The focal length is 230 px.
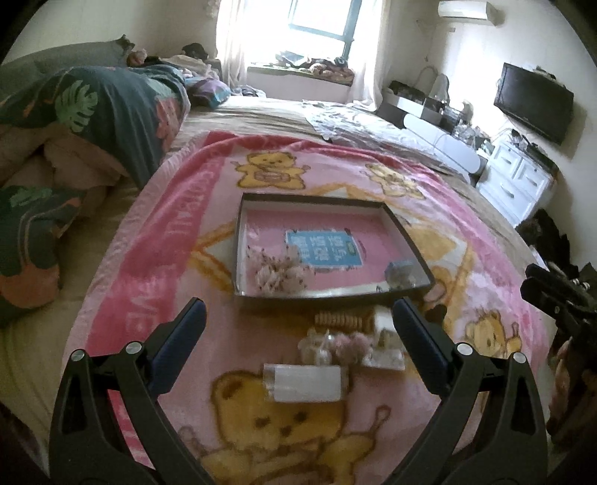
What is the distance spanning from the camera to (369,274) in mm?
358

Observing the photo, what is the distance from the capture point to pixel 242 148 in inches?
25.04

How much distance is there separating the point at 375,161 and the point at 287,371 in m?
0.734

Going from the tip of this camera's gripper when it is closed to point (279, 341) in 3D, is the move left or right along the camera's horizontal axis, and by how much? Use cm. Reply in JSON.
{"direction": "left", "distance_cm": 2.2}

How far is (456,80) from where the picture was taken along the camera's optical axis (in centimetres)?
163.9

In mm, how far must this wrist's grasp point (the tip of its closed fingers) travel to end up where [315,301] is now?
149

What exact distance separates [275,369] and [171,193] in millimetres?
411

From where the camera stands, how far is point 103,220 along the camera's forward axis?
0.357 metres

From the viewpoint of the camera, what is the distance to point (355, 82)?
235.2cm

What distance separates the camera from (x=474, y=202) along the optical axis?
0.741m

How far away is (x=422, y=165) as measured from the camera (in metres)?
0.861

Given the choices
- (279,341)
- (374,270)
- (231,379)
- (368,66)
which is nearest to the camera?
(231,379)

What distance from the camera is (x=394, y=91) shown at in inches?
92.98

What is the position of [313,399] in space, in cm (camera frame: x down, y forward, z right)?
(16.4, 19.2, 1.6)

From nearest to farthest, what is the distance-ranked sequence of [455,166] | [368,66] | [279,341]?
1. [279,341]
2. [455,166]
3. [368,66]

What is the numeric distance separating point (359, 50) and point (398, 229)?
316.3 centimetres

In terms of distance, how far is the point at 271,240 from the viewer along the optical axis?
384 mm

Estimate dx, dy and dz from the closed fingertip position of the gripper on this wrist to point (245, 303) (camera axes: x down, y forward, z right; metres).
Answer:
(0.042, 0.130, -0.062)

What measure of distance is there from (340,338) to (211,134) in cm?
67.2

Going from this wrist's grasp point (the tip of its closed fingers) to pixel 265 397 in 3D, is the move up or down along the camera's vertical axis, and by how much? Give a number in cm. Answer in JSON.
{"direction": "down", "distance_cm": 13.1}

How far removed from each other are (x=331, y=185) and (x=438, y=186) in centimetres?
46.6

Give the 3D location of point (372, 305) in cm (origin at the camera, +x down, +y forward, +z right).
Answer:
(9.5, 30.3, 10.5)

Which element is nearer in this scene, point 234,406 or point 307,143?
point 234,406

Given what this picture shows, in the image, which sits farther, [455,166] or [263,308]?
[455,166]

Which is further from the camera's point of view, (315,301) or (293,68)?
(293,68)

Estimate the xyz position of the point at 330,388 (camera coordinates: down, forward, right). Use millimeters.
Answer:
(158, 201, 33)

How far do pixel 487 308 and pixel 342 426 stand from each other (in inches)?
14.62
